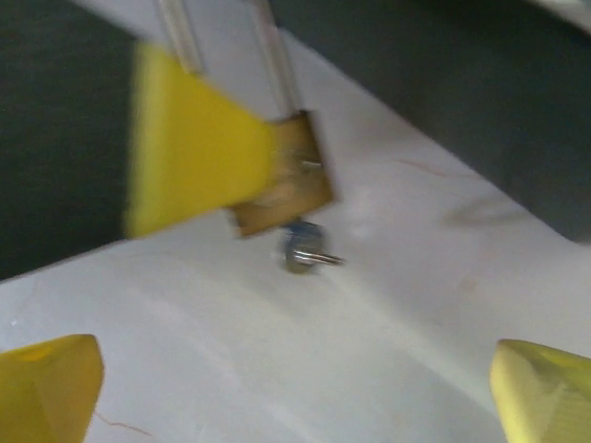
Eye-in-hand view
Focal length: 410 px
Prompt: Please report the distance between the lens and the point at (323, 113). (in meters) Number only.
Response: 0.14

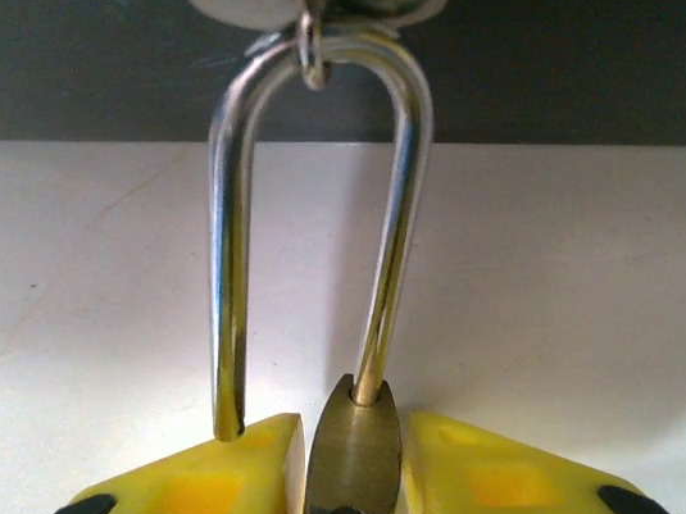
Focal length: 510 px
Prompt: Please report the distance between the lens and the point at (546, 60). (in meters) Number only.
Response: 0.06

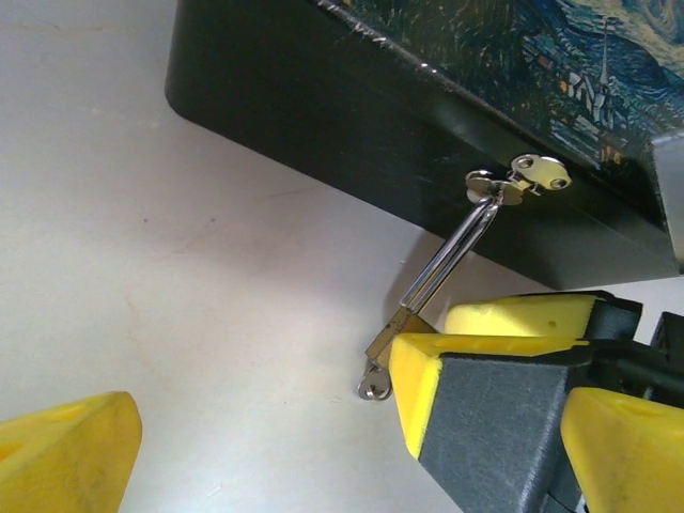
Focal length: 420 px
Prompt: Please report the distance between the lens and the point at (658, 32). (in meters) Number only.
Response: 0.18

